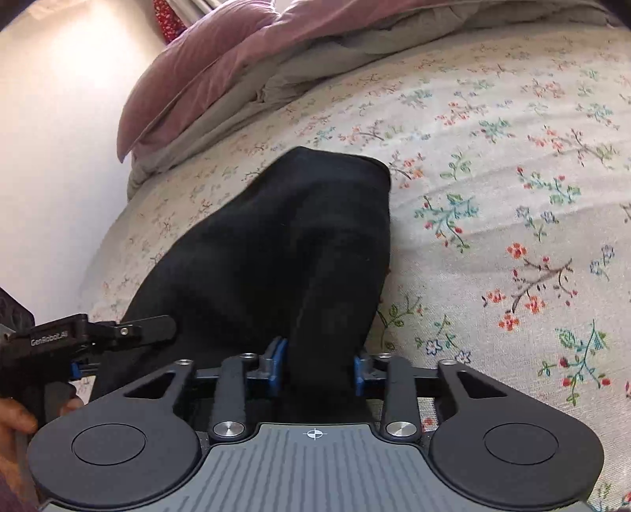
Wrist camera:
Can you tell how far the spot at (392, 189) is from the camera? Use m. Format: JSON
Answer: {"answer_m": 0.222}
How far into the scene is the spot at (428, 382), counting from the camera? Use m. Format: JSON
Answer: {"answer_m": 0.083}
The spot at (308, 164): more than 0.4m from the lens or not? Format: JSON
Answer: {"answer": false}
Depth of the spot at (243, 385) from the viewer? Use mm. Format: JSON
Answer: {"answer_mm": 76}
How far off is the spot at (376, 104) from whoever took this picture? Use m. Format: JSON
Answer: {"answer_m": 0.325}
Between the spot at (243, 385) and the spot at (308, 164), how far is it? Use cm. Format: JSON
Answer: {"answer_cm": 15.6}
